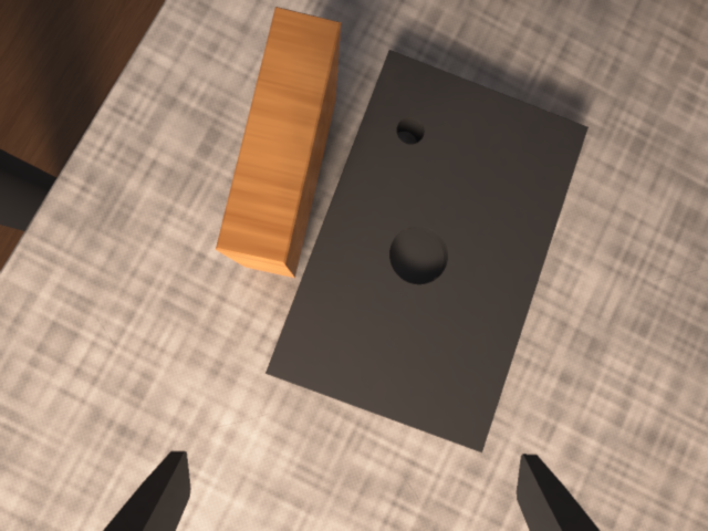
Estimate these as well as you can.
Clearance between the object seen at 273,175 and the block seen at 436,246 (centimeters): 0.4
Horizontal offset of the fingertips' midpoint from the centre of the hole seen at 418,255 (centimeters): 7.8
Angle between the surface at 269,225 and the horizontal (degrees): 0
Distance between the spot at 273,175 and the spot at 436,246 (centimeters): 10.3
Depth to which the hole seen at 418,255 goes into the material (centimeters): 0.9
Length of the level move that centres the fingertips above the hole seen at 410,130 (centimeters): 13.5
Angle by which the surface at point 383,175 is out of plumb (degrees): 90
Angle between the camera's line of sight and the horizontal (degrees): 83
